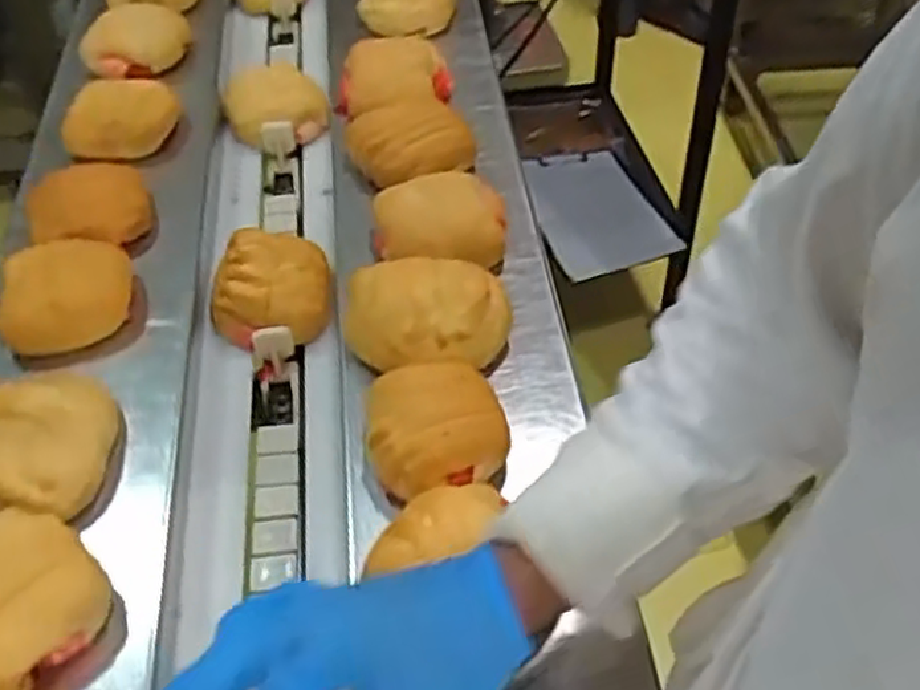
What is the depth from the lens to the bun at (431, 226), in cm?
70.3
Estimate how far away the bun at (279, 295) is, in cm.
71.5
